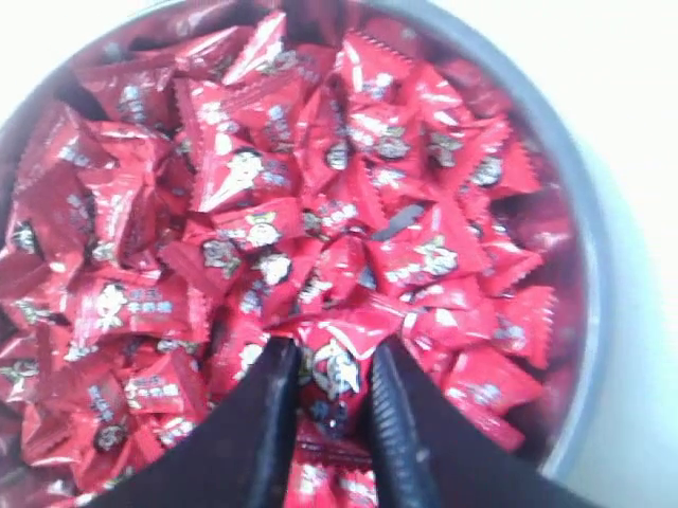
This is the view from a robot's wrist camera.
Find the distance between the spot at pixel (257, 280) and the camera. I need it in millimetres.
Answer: 195
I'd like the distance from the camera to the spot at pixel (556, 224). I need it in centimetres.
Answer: 18.1
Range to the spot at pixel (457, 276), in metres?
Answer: 0.192
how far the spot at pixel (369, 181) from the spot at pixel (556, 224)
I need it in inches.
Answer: 2.6
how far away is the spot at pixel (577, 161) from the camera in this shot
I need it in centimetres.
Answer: 17.1
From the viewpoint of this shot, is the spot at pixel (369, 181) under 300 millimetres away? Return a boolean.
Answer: true
